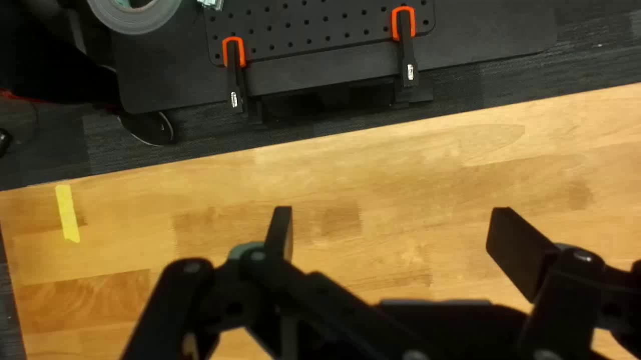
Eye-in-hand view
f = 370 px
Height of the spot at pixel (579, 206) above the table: 0.0 inches.
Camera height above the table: 19.7 inches.
